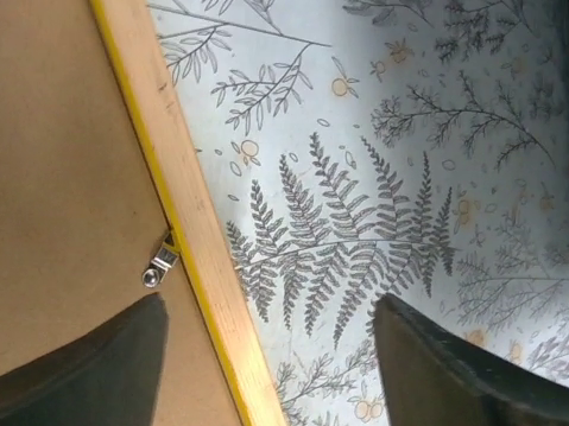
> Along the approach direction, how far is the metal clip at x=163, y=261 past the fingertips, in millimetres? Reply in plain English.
For the fingertips to be even with the metal clip at x=163, y=261, the arm must advance 39 millimetres.
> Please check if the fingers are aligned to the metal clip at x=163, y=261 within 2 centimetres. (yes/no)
No.
